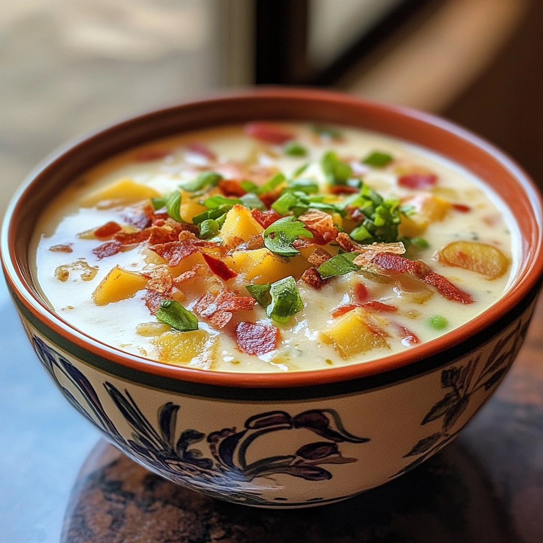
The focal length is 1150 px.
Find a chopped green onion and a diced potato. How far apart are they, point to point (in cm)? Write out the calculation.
Chopped green onion: pixel (285, 235), depth ≈ 31.7 cm
Diced potato: pixel (265, 265), depth ≈ 31.0 cm
Offset in the image plane ≈ 1.0 cm
Depth offset = 31.7 - 31.0 = 0.7 cm
Straight-line distance = √(offset in the image plane² + depth offset²) = √(1.0² + 0.7²) = 1.2 cm
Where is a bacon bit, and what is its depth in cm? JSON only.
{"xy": [180, 248], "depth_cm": 31.7}
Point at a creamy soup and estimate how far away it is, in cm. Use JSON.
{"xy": [272, 250], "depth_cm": 31.2}
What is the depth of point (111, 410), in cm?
28.1
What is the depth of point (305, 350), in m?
0.292
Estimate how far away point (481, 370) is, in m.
0.287
